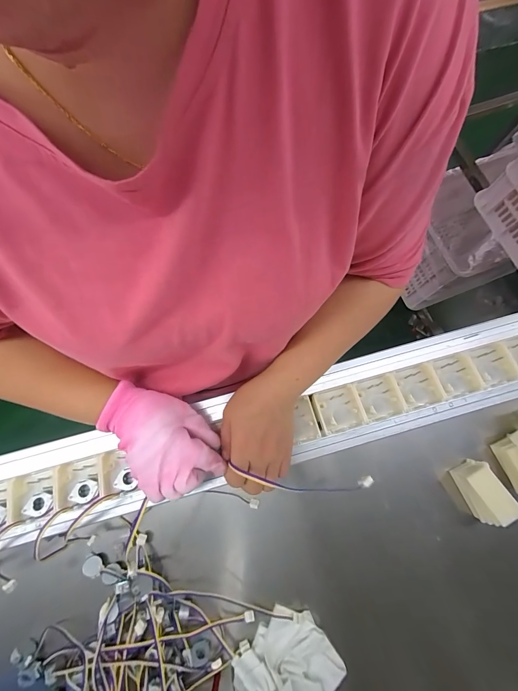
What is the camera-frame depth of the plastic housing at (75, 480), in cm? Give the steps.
Opposite edges: (80, 459), (80, 505)
Physical size across the view ≈ 5.2 cm
Size in the image = 505 - 459 = 46 px
Focal length ≈ 290 px
Distance = focal length × physical size / size in the image = 290 × 5.2 / 46 = 32.8 cm
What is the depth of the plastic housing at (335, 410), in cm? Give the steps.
Opposite edges: (332, 389), (346, 431)
Physical size across the view ≈ 5.3 cm
Size in the image = √((346 - 332)² + (431 - 389)²) = 44 px
Distance = focal length × physical size / size in the image = 290 × 5.3 / 44 = 34.9 cm
